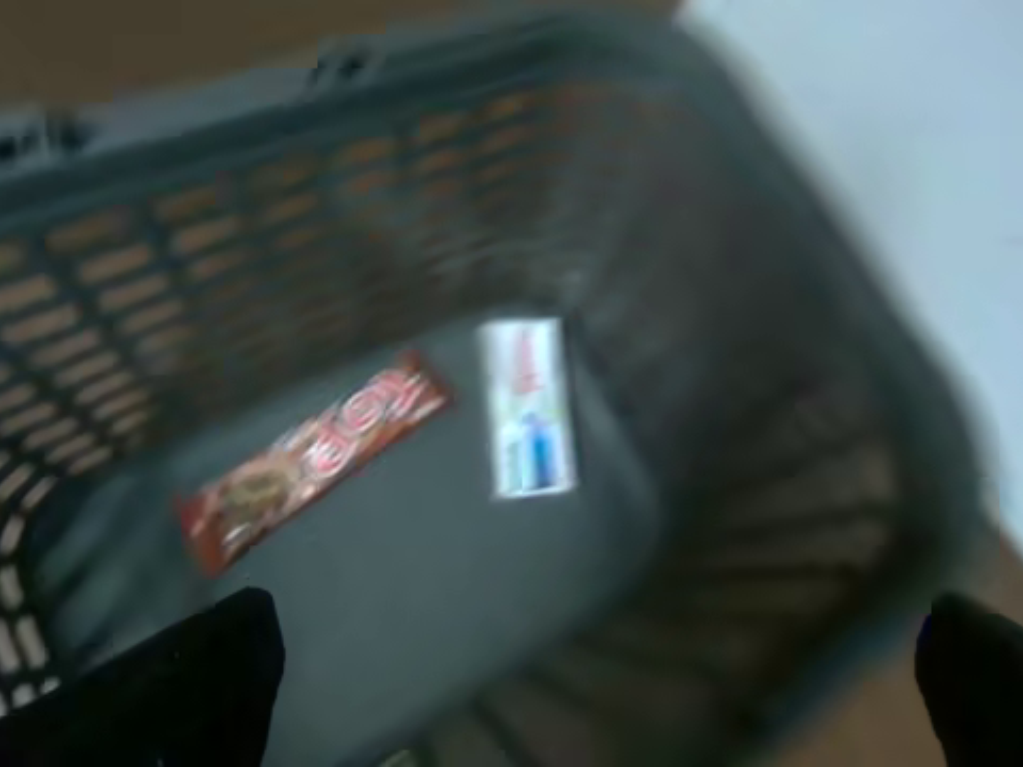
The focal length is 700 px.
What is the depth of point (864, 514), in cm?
33.5
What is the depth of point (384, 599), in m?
0.431
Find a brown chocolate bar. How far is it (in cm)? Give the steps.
Position in the image: (237, 510)
Edges: (191, 544), (427, 369)
Apparent size = √((427 - 191)² + (544 - 369)²) = 294 px
Physical size ≈ 17.6 cm
Depth = focal length · physical size / apparent size = 700 · 17.6 / 294 = 41.9 cm
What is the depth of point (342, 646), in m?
0.417
